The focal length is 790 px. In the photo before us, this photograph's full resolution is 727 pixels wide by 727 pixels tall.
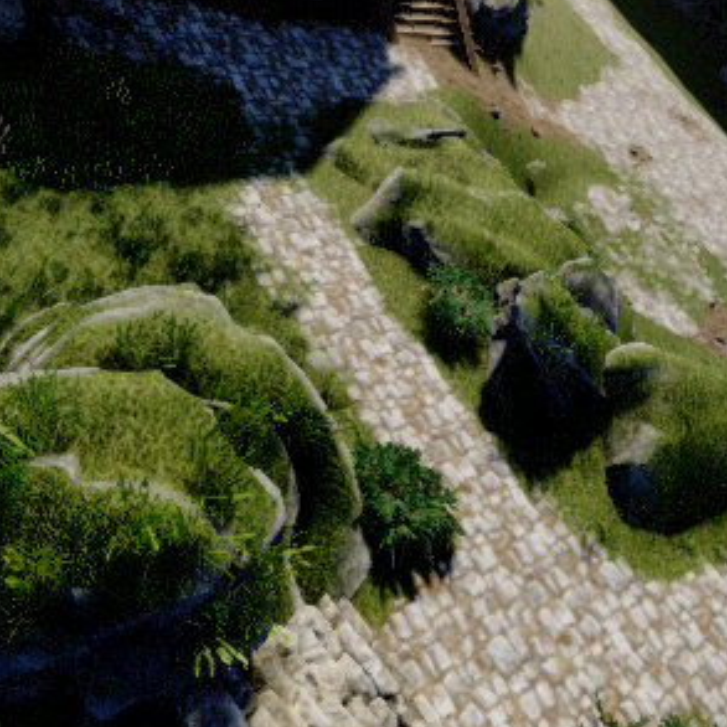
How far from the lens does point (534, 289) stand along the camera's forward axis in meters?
15.0

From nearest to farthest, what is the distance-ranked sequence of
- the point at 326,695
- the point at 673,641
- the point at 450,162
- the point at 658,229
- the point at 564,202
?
the point at 326,695 < the point at 673,641 < the point at 450,162 < the point at 564,202 < the point at 658,229

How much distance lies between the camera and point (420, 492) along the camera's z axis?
487 inches

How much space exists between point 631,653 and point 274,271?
9.00 meters

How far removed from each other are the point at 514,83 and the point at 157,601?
23.1 meters

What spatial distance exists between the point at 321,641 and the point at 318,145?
449 inches

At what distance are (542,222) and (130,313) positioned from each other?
11.5 meters

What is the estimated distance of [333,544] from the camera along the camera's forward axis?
11154 millimetres

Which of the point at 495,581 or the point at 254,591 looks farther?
the point at 495,581

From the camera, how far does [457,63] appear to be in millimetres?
23257

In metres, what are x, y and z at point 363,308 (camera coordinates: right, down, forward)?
(0.09, -1.12, 15.36)

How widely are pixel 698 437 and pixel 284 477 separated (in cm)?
874

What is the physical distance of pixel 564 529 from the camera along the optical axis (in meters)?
13.8

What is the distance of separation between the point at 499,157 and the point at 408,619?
599 inches

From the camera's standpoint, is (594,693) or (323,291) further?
(323,291)

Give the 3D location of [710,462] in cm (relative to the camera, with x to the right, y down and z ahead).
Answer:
(681, 188, 1504)

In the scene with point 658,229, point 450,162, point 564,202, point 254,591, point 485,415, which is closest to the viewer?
point 254,591

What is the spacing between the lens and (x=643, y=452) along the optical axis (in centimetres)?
1457

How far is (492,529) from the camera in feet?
43.7

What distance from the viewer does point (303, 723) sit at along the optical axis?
906cm

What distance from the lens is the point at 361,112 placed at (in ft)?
63.5

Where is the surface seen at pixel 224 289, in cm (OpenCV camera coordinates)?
(-241, -142, 1465)

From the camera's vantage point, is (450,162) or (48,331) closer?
(48,331)
